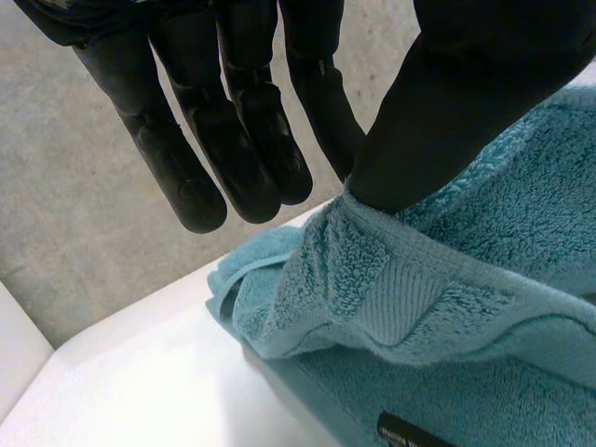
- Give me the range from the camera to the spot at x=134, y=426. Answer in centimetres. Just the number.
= 29.1
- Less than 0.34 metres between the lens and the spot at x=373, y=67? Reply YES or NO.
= NO.
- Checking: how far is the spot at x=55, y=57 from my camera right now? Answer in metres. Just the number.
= 0.532
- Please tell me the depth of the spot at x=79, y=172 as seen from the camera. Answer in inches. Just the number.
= 22.4
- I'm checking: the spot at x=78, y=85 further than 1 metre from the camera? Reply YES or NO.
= NO.
